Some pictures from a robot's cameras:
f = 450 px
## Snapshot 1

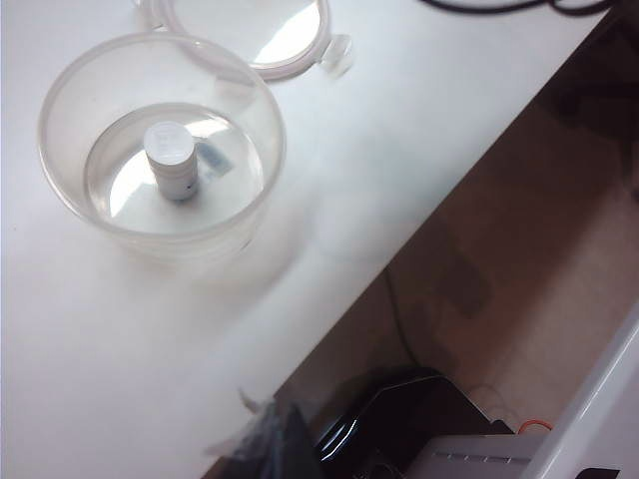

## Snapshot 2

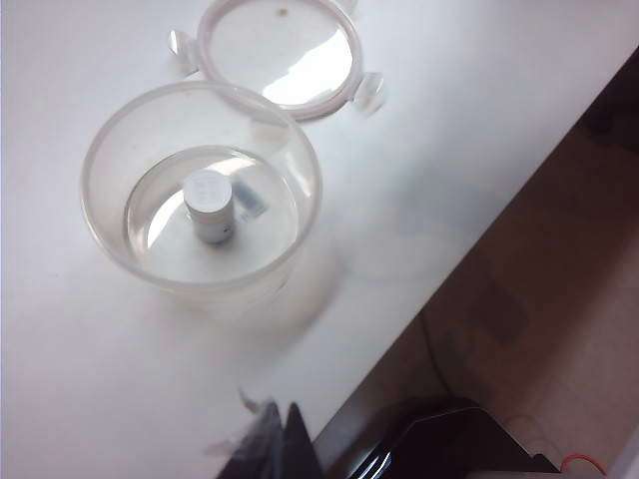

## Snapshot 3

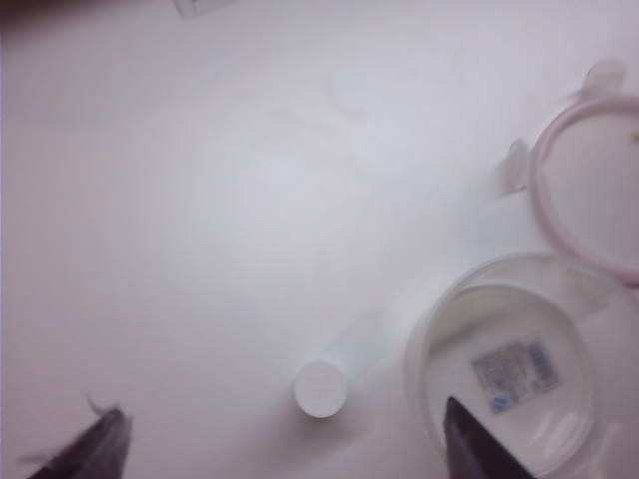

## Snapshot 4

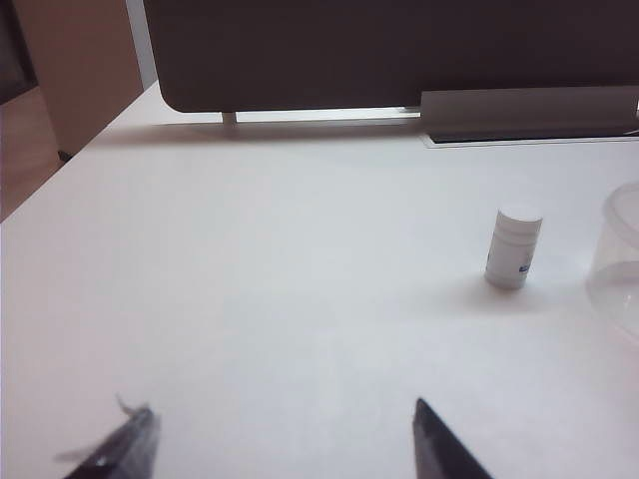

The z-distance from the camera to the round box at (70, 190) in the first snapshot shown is 311 millimeters.
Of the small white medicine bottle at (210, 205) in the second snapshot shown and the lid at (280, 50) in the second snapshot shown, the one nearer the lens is the small white medicine bottle.
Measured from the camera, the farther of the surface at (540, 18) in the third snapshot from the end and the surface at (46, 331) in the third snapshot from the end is the surface at (540, 18) in the third snapshot from the end.
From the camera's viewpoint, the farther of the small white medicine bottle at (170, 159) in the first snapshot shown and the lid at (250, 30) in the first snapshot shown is the lid.
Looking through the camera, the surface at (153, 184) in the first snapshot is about 360 millimeters away.
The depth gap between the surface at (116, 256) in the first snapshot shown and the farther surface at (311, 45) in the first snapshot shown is 90 millimeters.
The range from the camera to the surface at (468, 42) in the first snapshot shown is 477 millimeters.
